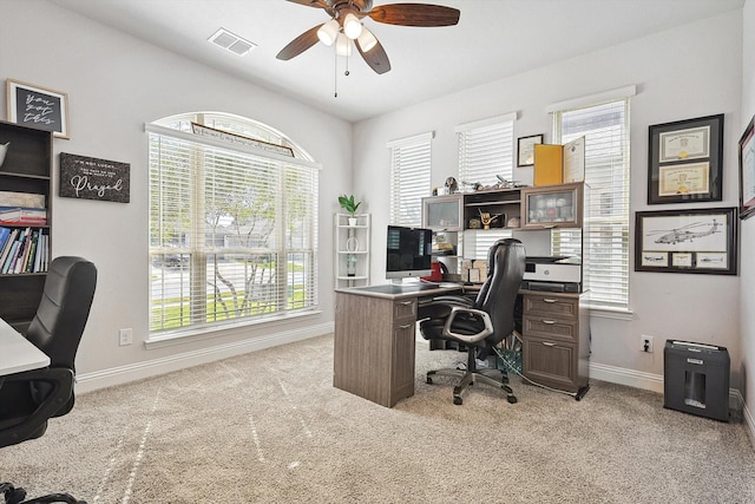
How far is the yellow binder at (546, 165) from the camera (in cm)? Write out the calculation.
Opposite edges: (548, 144), (548, 186)
Actual span ~ 37.2 cm
Span in pixels = 186 - 144 = 42 px
Focal length ~ 380 px
Depth = focal length * actual span / span in pixels = 380 * 37.2 / 42 = 336.6 cm
